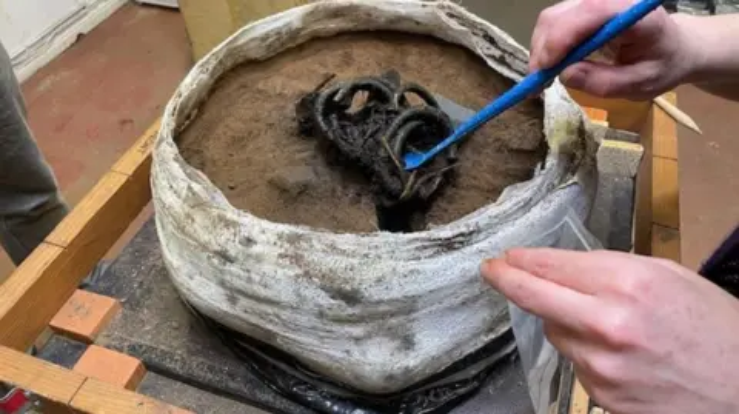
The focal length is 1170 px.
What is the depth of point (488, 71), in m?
1.087
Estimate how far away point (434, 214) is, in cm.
98.7
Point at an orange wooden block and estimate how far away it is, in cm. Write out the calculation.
Pixel: (111, 367)
Endpoints: (80, 359), (142, 376)
Size in the image = sqrt((142 - 80)**2 + (376 - 359)**2) = 64 px
Physical size ~ 5.5 cm
Depth = focal length * physical size / size in the image = 1170 * 5.5 / 64 = 100.5 cm
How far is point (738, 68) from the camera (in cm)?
99.0
